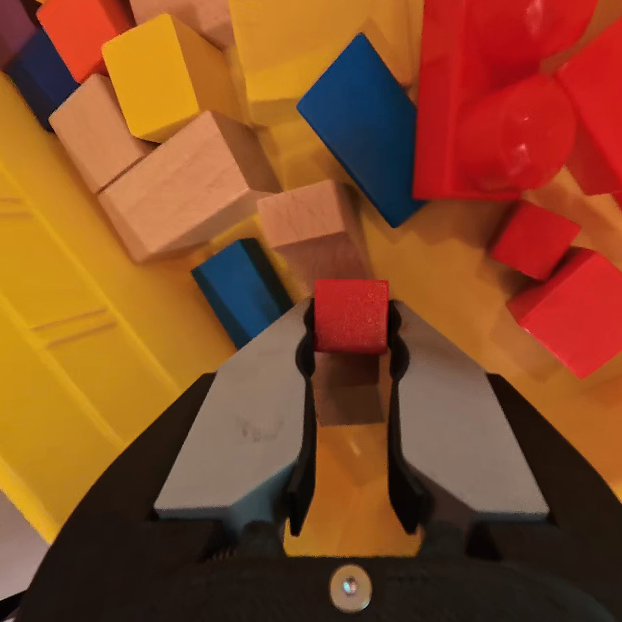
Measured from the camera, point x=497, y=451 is 68 mm away.
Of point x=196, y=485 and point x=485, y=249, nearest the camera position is point x=196, y=485.
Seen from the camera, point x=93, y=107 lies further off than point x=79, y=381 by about 25 mm.
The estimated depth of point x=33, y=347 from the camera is 120 mm.
